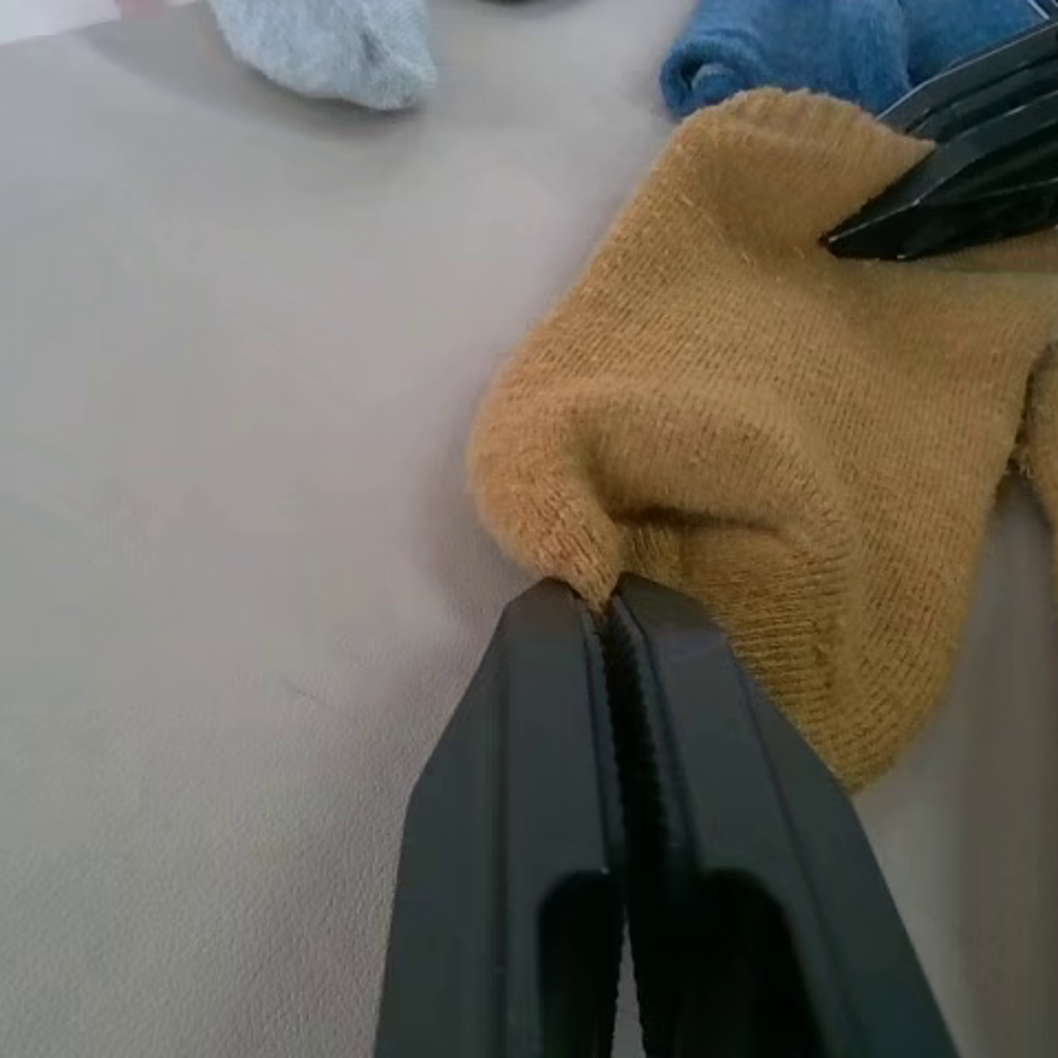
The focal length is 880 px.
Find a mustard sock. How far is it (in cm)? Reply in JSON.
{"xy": [752, 419], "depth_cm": 11.0}
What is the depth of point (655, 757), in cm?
6.8
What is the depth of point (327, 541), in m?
0.107
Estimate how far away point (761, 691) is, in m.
0.073
